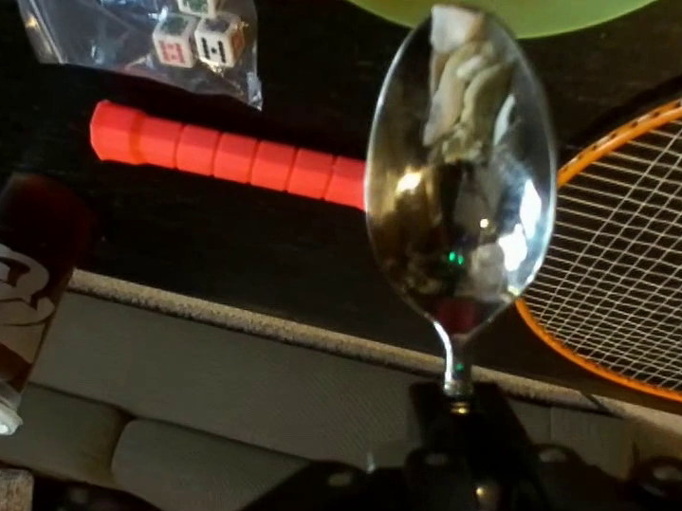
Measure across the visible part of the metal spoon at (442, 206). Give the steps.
True size ≈ 4.4 cm
Opposite edges: (365, 201), (553, 215)
Size in the image = √((553 − 365)² + (215 − 201)²) = 189 px
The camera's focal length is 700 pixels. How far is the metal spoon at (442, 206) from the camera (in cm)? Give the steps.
Distance from the camera = focal length × true size ÷ size in the image = 700 × 4.4 ÷ 189 = 16.3 cm
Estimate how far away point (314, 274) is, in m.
0.47
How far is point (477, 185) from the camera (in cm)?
15.8
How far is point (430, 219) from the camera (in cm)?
16.4
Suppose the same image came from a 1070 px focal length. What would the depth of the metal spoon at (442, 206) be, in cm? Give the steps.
Distance from the camera = focal length × true size ÷ size in the image = 1070 × 4.4 ÷ 189 = 24.9 cm
